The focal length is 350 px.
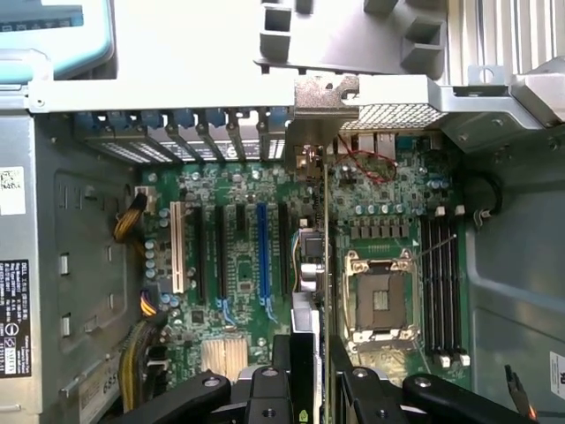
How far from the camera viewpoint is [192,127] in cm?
23.4

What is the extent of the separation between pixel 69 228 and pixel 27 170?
4.7 cm

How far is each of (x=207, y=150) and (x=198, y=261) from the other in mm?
113

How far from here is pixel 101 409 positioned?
10.22 inches

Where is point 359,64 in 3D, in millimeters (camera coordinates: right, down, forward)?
(83, -160, 366)

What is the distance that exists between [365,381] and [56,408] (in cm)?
19.8

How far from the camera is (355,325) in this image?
34.4 cm

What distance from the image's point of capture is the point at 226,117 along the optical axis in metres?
0.23

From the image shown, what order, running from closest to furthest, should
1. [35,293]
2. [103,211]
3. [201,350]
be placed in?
1. [35,293]
2. [103,211]
3. [201,350]

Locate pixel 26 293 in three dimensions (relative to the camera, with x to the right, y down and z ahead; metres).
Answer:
(-0.140, 0.043, 0.189)

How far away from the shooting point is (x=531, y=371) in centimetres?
27.1

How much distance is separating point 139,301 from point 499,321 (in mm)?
331

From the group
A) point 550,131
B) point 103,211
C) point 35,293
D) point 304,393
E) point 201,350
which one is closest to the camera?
point 304,393

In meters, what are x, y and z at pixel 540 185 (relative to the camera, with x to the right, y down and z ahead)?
(0.190, -0.023, 0.252)

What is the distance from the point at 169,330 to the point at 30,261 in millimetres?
172

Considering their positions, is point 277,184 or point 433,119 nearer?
point 433,119

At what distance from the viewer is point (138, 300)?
1.073 feet

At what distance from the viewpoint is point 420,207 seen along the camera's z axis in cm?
35.1

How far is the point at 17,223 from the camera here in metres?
0.19

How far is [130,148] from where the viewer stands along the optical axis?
0.26m

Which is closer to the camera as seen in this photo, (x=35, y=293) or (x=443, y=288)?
(x=35, y=293)

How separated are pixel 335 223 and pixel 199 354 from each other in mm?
184

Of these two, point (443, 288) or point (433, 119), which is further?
point (443, 288)
